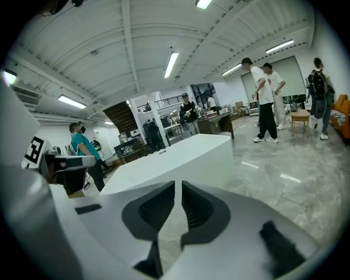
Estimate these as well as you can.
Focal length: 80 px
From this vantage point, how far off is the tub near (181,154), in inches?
35.9
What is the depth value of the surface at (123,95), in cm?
322.6
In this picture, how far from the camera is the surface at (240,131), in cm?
243.1
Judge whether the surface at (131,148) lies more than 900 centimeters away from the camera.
no
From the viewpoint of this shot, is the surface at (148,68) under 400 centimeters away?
yes
